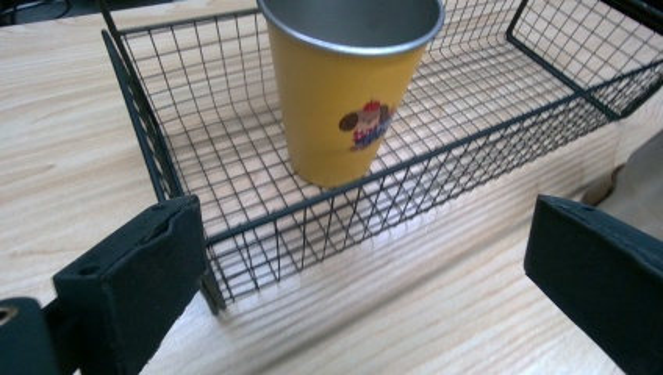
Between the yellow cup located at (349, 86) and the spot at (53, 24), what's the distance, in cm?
31.8
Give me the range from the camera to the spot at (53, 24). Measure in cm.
30.2
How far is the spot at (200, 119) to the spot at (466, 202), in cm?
20.2
